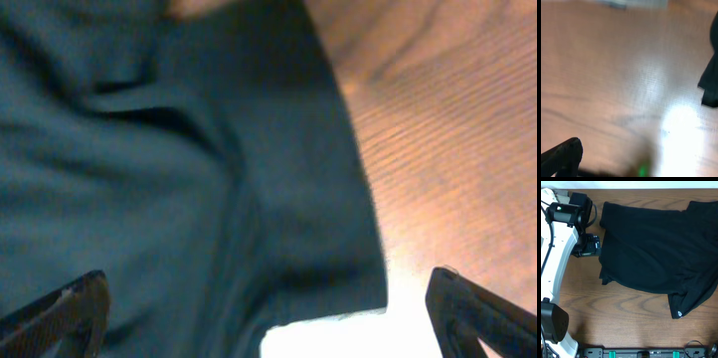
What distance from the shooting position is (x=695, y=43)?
0.750 ft

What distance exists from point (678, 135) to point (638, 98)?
4.26 inches

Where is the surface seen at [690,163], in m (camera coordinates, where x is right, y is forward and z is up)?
(0.126, 0.314, -0.155)

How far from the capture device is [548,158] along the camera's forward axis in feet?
0.25

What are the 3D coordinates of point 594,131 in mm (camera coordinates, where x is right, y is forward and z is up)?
(-73, 360, -93)

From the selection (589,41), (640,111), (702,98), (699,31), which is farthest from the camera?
(640,111)

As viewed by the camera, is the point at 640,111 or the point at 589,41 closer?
the point at 589,41

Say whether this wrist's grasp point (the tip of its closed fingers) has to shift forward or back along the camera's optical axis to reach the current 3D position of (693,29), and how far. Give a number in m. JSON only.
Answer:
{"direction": "forward", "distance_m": 0.129}

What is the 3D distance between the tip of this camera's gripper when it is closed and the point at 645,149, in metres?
0.26

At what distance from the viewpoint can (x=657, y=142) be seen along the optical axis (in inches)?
12.58

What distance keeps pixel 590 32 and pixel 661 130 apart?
0.22 meters

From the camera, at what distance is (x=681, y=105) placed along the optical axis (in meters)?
0.27

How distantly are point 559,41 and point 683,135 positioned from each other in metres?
0.28

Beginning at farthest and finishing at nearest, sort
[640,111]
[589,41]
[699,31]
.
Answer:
[640,111] > [589,41] > [699,31]

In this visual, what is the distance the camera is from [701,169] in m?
0.31

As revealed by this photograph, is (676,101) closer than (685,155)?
Yes

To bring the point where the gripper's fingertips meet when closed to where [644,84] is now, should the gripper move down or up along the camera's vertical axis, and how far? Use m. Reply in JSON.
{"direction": "up", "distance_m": 0.041}

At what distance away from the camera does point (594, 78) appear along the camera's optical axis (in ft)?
1.01

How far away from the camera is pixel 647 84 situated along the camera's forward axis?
0.28m

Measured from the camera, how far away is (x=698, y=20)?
0.710ft

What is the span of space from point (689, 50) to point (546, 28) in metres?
0.25

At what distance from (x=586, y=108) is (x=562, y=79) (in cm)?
7.1

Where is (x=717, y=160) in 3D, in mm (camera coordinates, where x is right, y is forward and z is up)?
(174, 292, -145)

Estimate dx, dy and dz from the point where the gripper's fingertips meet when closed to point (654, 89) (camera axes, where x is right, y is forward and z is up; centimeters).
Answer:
(2.9, 18.5, 3.2)

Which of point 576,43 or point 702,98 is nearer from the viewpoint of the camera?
point 702,98

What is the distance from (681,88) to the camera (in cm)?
26.2

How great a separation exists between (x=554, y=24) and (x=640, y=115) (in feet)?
0.71
